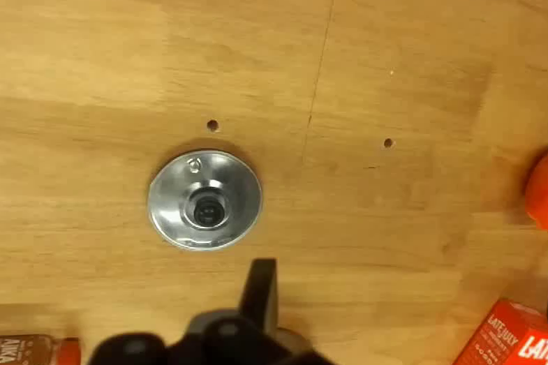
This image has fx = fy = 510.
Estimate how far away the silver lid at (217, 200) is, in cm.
42.0
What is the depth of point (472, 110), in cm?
48.3
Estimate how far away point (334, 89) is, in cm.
43.0
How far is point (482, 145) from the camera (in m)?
0.506
